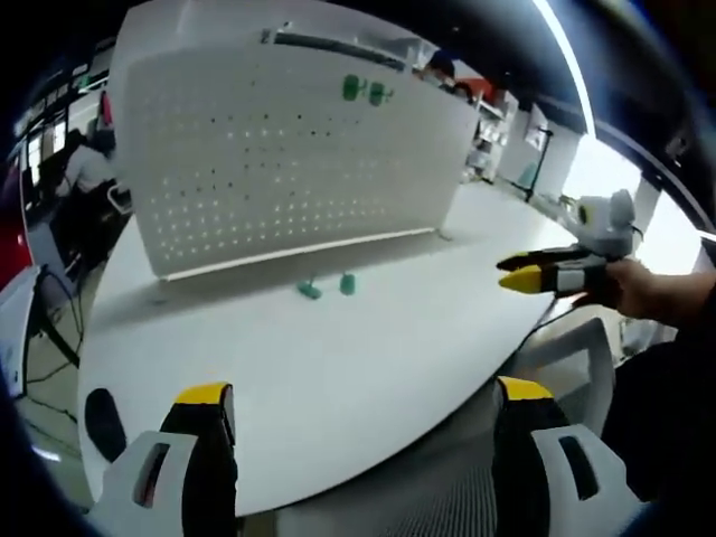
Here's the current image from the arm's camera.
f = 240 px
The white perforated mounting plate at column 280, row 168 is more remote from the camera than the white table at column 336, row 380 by six centimetres.
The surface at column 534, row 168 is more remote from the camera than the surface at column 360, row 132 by one hundred twenty-three centimetres.
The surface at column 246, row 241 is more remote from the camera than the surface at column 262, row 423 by seventeen centimetres.
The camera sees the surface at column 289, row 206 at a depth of thirty-eight centimetres.
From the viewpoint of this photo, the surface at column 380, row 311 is thirty-eight centimetres away.
